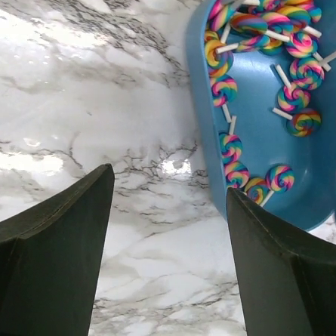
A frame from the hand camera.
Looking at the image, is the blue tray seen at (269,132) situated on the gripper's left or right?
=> Right.
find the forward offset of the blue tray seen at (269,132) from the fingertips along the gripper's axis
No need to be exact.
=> 4 inches.
